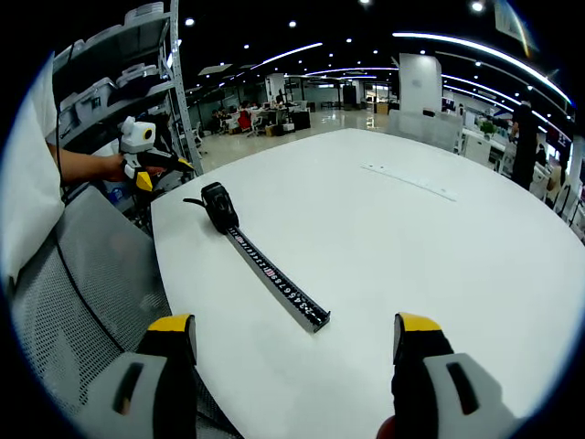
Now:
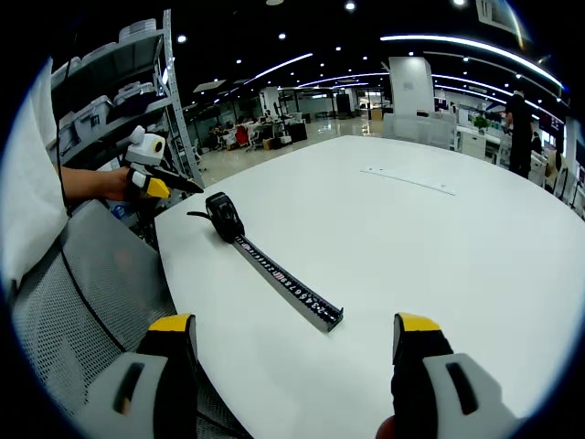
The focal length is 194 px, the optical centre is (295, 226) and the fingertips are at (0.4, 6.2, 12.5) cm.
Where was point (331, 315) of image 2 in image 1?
[318, 317]
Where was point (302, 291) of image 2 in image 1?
[291, 290]
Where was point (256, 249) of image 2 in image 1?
[249, 242]
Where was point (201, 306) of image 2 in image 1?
[192, 297]
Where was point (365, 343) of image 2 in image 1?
[350, 347]
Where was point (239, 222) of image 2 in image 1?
[233, 213]
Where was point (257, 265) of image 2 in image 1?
[249, 259]
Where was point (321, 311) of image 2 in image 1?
[308, 312]
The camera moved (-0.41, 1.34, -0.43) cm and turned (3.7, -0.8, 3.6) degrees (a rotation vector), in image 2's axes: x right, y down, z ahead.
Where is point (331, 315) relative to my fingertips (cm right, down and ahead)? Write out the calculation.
Same point in image 1: (318, 317)
Lens distortion: small
Corrected for the turn = (318, 317) rotated by (-3.7, 0.8, -3.6) degrees = (328, 331)
Disparity in y = 331 - 315 = 16 px
Pixels from centre = 331 - 226 = 105 px
Depth = (focal length * move down - pixels from centre * move ahead) / disparity = (194 * 1.34 - 105 * (-0.43)) / 16 = (259.96 - (-45.15)) / 16 = 305.11 / 16 = 19.1 cm
Right of the camera ~ 3.9 cm
Down from the camera ~ 9.7 cm
From the fingertips = (right, down, depth) - fingertips = (3.9, 9.7, 19.1) - (0.4, 6.2, 12.5) = (3.5, 3.5, 6.6) cm
Is that point where the fingertips would close? no
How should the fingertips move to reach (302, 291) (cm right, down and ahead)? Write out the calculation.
Same point in image 1: (291, 290)
Lens distortion: small
Corrected for the turn = (291, 290) rotated by (-3.7, 0.8, -3.6) degrees = (298, 304)
Disparity in y = 304 - 291 = 13 px
Pixels from centre = 304 - 226 = 78 px
Depth = (focal length * move down - pixels from centre * move ahead) / disparity = (194 * 1.34 - 78 * (-0.43)) / 13 = (259.96 - (-33.54)) / 13 = 293.5 / 13 = 22.6 cm
Right of the camera ~ 0.8 cm
Down from the camera ~ 7.9 cm
From the fingertips = (right, down, depth) - fingertips = (0.8, 7.9, 22.6) - (0.4, 6.2, 12.5) = (0.4, 1.7, 10.1) cm
Is that point where the fingertips would close? no
